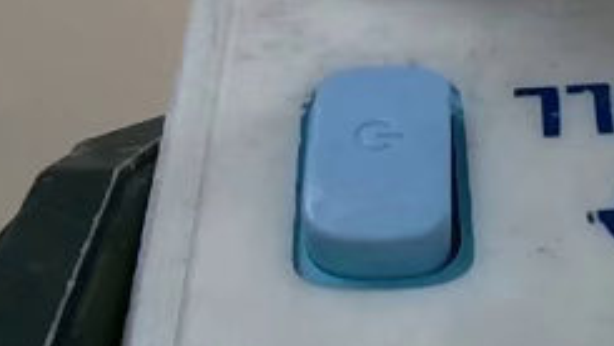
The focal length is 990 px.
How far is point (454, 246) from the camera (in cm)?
6.7
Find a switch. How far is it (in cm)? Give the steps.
Pixel: (377, 174)
Opposite edges: (296, 175), (464, 175)
Size in pixels = 464 − 296 = 168 px
Actual size ≈ 1.2 cm
Depth = focal length × actual size ÷ size in pixels = 990 × 1.2 ÷ 168 = 7.1 cm
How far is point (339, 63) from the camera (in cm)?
7.9
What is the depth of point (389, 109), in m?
0.072
